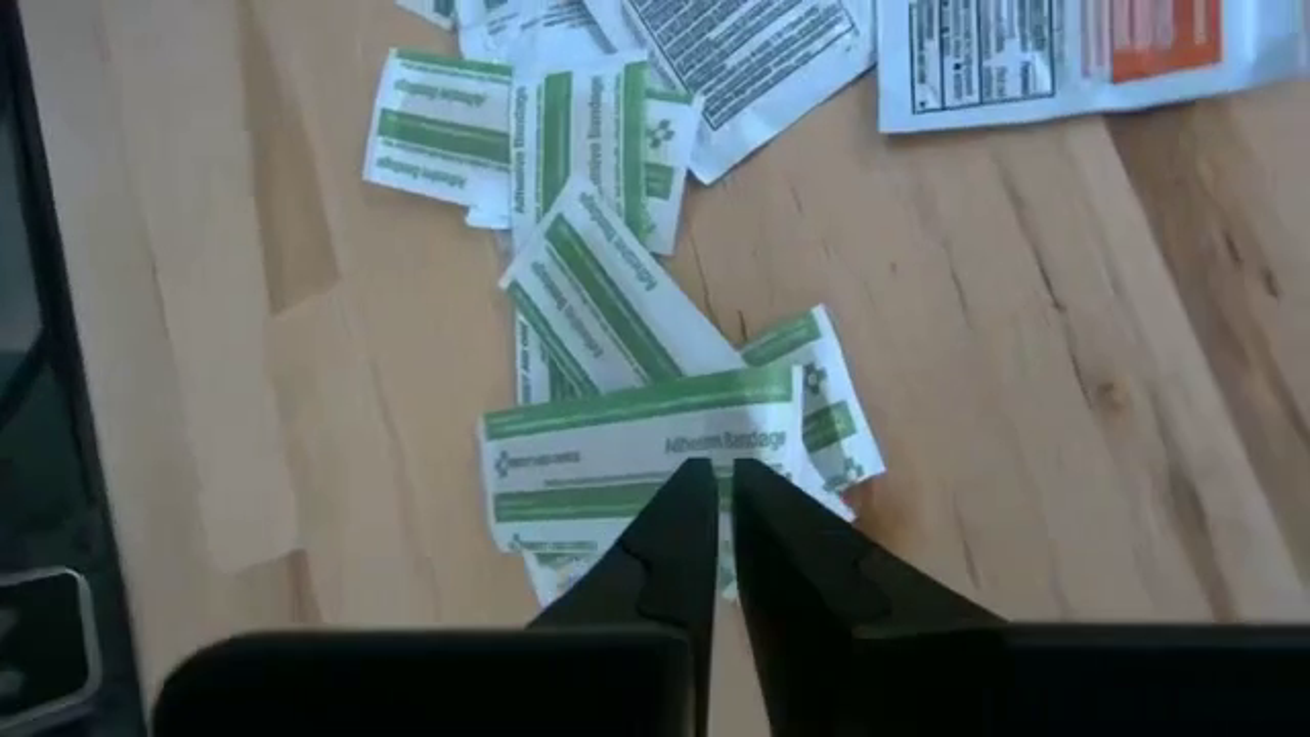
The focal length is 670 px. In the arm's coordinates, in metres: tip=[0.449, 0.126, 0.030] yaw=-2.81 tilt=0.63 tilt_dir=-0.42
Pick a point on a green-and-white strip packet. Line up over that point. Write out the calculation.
Green-and-white strip packet: pixel (799, 344)
Going straight down, the gripper lands at: (783, 466)
Offset right in the image ≈ 0.003 m
Offset up in the image ≈ 0.024 m
Image right, in the arm's axes = (cos(yaw), sin(yaw)) = (cos(-2.81), sin(-2.81)) = (-0.946, -0.326)
Image up, in the arm's axes = (-sin(yaw), cos(yaw)) = (0.326, -0.946)
Move = offset right × image right + offset up × image up = 0.003 × (-0.946, -0.326) + 0.024 × (0.326, -0.946) = (0.005, -0.024) m
Target = tip + move = (0.449, 0.126) + (0.005, -0.024) = (0.454, 0.102) m
Distance to move = √(0.005² + (-0.024)²) = 0.025 m
Lined up already (within 0.02 m)? 0.025 ≥ 0.02, so no
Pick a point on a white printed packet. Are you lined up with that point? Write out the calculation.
White printed packet: pixel (993, 62)
Going straight down, the gripper lands at: (783, 466)
Offset right in the image ≈ 0.040 m
Offset up in the image ≈ 0.075 m
Image right, in the arm's axes = (cos(yaw), sin(yaw)) = (cos(-2.81), sin(-2.81)) = (-0.946, -0.326)
Image up, in the arm's axes = (-sin(yaw), cos(yaw)) = (0.326, -0.946)
Move = offset right × image right + offset up × image up = 0.040 × (-0.946, -0.326) + 0.075 × (0.326, -0.946) = (-0.013, -0.084) m
Target = tip + move = (0.449, 0.126) + (-0.013, -0.084) = (0.436, 0.042) m
Distance to move = √((-0.013)² + (-0.084)²) = 0.085 m
Lined up (within 0.02 m)? 0.085 ≥ 0.02, so no
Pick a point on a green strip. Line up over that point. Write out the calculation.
Green strip: pixel (744, 387)
Going straight down, the gripper lands at: (783, 466)
Offset right in the image ≈ -0.008 m
Offset up in the image ≈ 0.016 m
Image right, in the arm's axes = (cos(yaw), sin(yaw)) = (cos(-2.81), sin(-2.81)) = (-0.946, -0.326)
Image up, in the arm's axes = (-sin(yaw), cos(yaw)) = (0.326, -0.946)
Move = offset right × image right + offset up × image up = -0.008 × (-0.946, -0.326) + 0.016 × (0.326, -0.946) = (0.013, -0.013) m
Target = tip + move = (0.449, 0.126) + (0.013, -0.013) = (0.462, 0.113) m
Distance to move = √(0.013² + (-0.013)²) = 0.018 m
Lined up already (within 0.02 m)? 0.018 < 0.02, so yes
